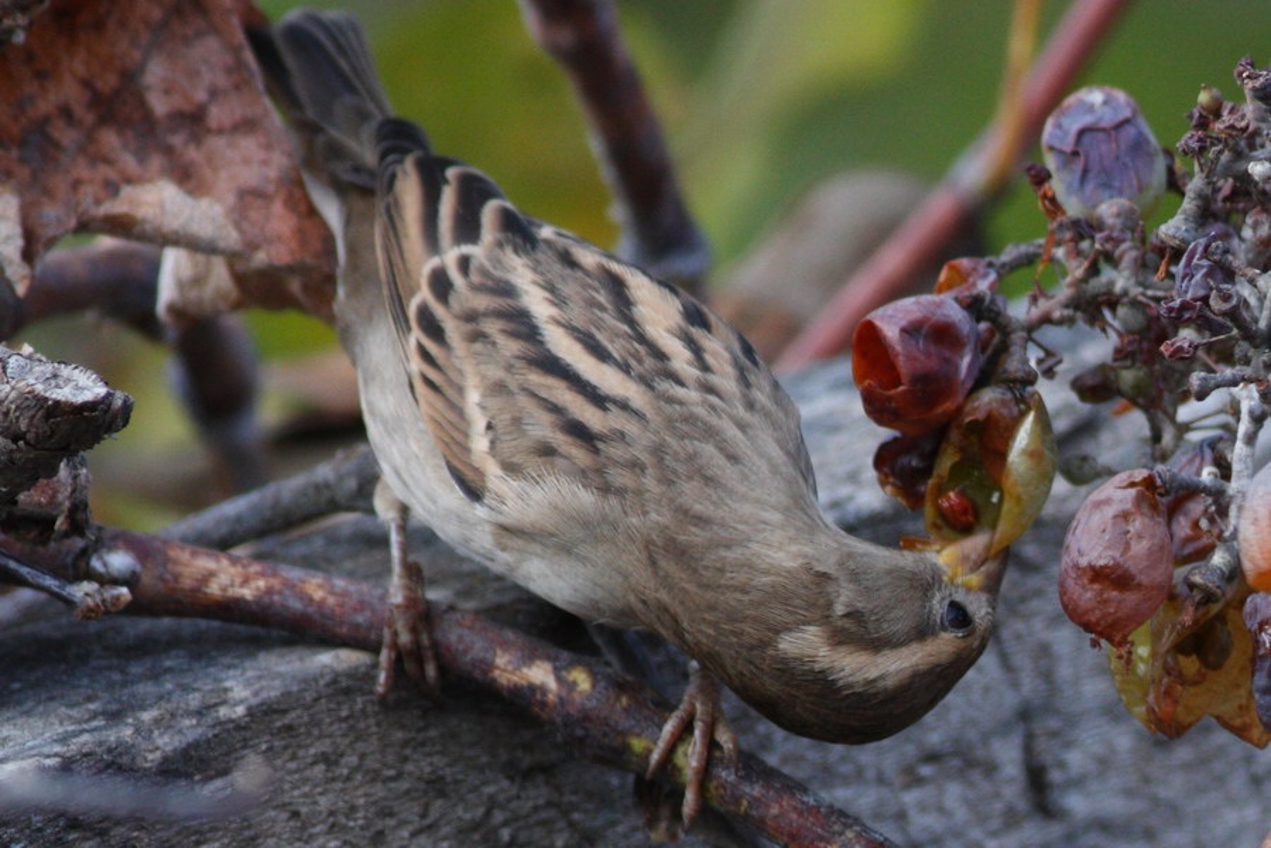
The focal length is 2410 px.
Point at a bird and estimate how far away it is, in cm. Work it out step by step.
Pixel: (596, 434)
Edges: (252, 38), (901, 728)
Apparent size = √((901 - 252)² + (728 - 38)²) = 947 px
Physical size ≈ 13.0 cm
Depth = focal length × physical size / apparent size = 2410 × 13.0 / 947 = 33.1 cm
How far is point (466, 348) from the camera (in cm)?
35.0
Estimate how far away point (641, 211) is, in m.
0.42
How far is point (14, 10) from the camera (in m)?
0.31
